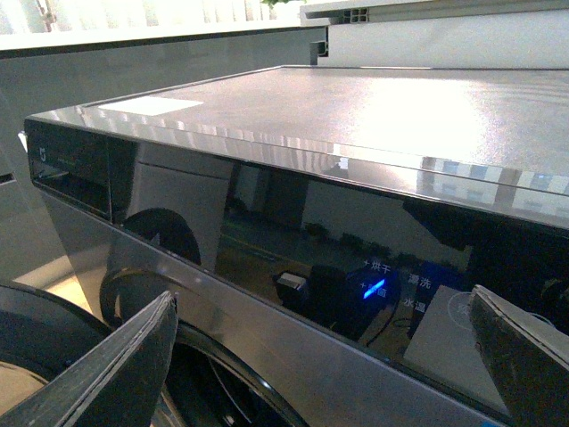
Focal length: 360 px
the spot at pixel 498,345/the spot at pixel 268,332 farther from lens	The spot at pixel 268,332.
the spot at pixel 226,291/the spot at pixel 298,108 farther from lens	The spot at pixel 298,108.
the spot at pixel 119,378/the spot at pixel 120,215 farther from lens	The spot at pixel 120,215.
the spot at pixel 226,291 → the spot at pixel 498,345 length	0.223 m.
distance between the spot at pixel 119,378 and the spot at pixel 298,108	0.334 m.
spatial distance the spot at pixel 120,215 to the spot at pixel 268,332	0.186 m.
the spot at pixel 228,160 depth estimate	0.230 m.
